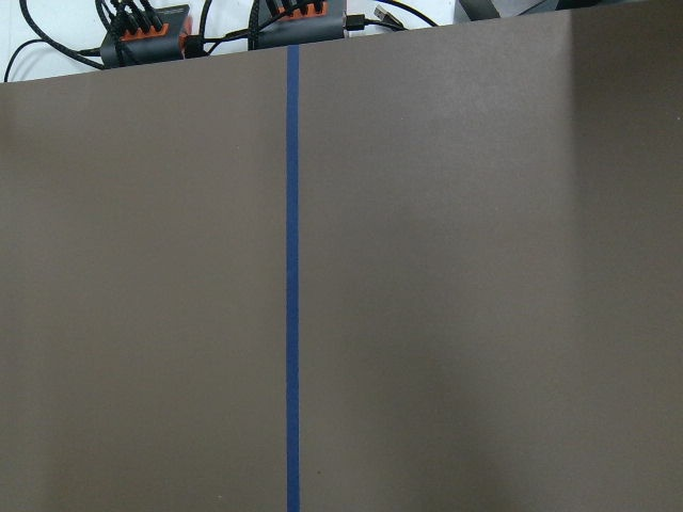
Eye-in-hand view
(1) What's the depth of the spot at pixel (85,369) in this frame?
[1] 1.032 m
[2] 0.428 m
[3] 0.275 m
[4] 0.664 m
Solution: [2]
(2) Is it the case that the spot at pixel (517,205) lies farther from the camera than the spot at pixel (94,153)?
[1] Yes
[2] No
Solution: [2]
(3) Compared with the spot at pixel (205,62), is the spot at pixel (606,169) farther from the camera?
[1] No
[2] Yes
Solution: [1]
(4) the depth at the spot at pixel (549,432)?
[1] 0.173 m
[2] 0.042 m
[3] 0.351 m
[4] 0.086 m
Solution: [3]
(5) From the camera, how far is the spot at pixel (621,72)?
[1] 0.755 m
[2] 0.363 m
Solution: [2]
